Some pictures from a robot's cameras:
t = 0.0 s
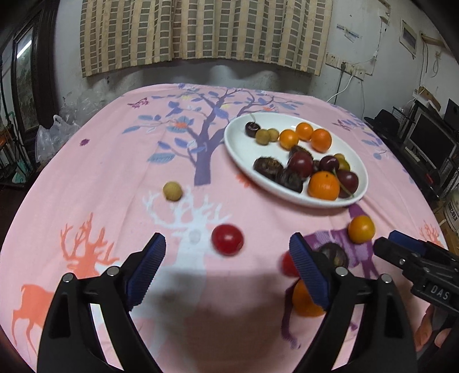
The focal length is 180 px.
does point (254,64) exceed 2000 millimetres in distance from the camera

no

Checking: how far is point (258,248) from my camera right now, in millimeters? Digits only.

172

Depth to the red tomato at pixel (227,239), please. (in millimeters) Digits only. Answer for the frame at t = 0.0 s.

154

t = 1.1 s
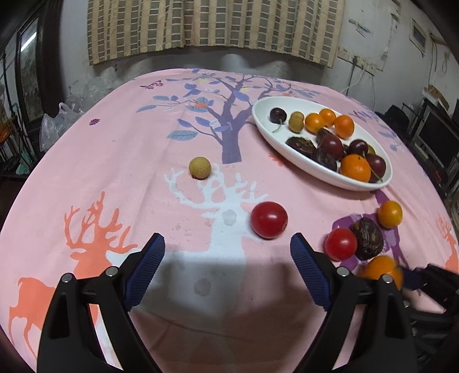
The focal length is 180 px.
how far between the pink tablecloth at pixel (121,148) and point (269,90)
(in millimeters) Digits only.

362

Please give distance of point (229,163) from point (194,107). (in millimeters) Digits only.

171

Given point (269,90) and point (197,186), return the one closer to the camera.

point (197,186)

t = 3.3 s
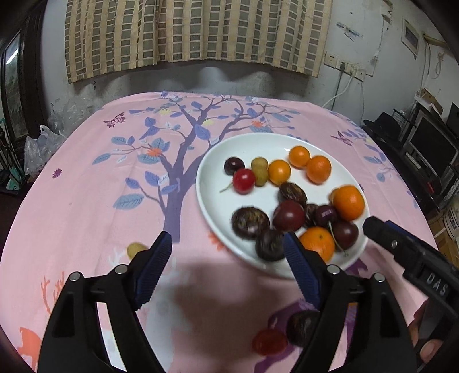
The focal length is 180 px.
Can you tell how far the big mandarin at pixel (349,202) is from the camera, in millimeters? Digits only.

153

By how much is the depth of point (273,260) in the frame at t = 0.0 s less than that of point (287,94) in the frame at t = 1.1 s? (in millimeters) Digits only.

227

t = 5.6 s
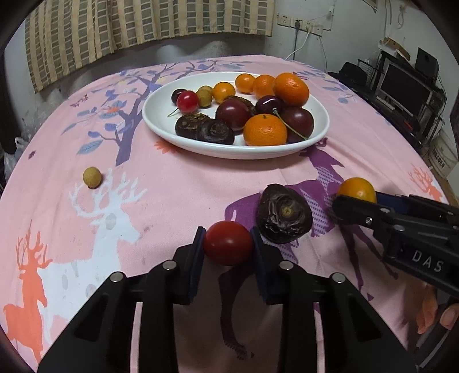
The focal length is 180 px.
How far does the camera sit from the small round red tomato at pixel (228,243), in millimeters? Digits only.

99

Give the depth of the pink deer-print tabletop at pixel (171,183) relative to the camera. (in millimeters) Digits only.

157

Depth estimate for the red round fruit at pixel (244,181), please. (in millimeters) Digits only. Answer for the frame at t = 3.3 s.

221

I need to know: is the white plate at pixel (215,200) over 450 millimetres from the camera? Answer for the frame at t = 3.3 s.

no

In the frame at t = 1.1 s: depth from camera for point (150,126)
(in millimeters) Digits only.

248

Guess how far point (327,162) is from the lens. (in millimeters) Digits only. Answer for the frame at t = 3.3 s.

243

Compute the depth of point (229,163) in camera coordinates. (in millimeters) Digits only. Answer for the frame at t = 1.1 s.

208

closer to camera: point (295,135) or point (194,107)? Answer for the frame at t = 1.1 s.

point (295,135)

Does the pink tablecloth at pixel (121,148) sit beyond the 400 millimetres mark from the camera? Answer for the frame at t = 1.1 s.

no

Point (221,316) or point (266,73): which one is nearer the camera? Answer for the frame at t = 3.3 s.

point (221,316)

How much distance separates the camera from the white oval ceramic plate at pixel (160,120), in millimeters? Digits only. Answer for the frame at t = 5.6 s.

206

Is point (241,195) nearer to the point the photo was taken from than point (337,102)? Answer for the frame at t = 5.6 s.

yes

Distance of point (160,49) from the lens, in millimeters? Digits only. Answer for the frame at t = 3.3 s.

575

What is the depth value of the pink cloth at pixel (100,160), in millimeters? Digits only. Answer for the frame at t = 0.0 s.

242

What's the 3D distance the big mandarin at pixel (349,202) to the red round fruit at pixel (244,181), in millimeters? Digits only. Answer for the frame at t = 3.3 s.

129

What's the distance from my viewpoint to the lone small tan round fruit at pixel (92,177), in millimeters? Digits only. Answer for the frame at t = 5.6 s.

148

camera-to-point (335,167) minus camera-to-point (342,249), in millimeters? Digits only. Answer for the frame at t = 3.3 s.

113

